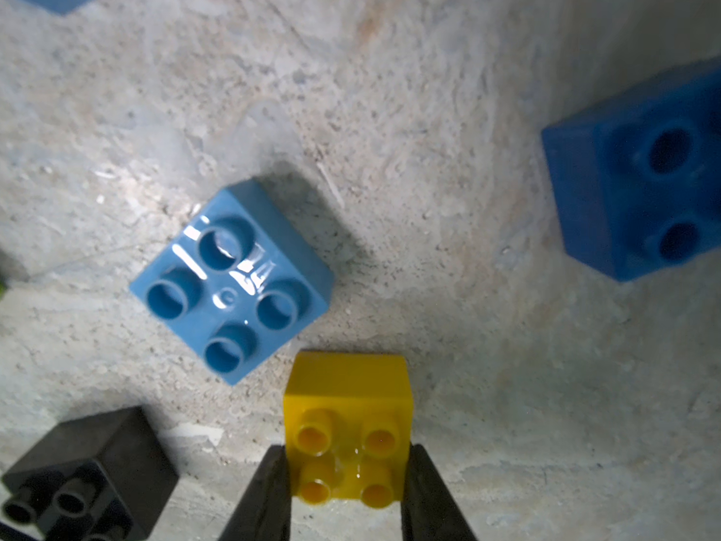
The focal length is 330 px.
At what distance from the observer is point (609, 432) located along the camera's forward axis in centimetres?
11.5

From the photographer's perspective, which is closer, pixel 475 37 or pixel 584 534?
pixel 475 37

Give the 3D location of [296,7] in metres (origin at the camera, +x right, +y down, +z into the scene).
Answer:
(-0.014, -0.051, 0.068)

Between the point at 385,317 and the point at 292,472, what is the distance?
4.7 centimetres

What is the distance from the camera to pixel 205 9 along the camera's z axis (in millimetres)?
67

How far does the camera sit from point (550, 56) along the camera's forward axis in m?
0.07

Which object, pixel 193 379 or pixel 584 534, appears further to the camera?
pixel 584 534

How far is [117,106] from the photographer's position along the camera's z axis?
72 mm

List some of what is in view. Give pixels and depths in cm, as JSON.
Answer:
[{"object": "small light blue brick", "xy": [232, 285], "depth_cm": 7.0}, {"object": "dark blue brick", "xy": [674, 163], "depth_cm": 6.5}]

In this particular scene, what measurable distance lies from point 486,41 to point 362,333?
72 millimetres

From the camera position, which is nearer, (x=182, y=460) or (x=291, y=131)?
(x=291, y=131)

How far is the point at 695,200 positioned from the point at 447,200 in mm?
46

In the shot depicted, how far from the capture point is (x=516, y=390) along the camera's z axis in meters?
0.11

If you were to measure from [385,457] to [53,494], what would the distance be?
0.307ft

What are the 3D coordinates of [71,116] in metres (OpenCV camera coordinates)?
(-0.067, -0.033, 0.072)

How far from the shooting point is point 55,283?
8.5 cm

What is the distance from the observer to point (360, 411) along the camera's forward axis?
3.32 inches

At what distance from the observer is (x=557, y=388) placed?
10.7cm
